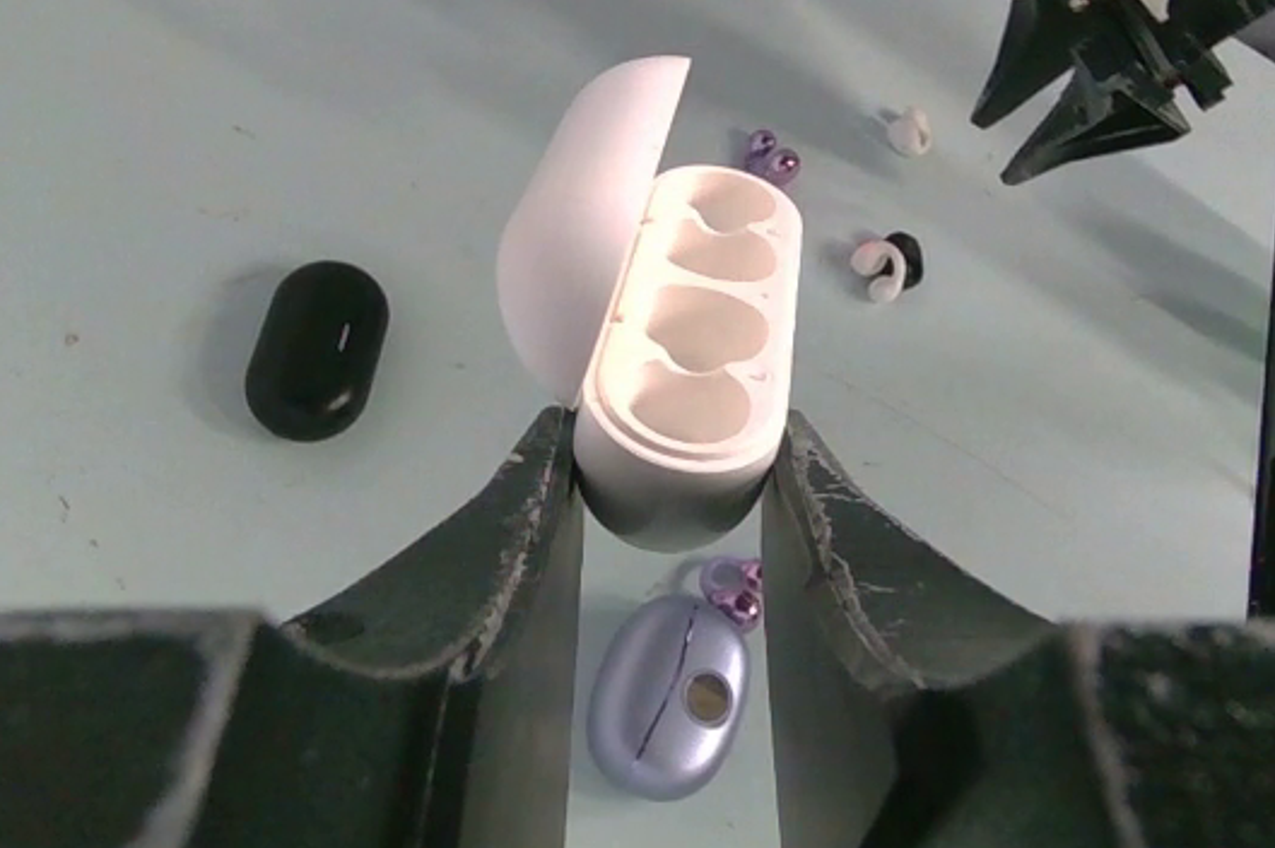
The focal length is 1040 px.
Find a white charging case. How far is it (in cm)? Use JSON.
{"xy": [647, 263], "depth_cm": 13.5}
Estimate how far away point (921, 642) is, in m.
0.07
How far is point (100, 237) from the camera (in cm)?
36.1
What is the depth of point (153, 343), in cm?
34.9
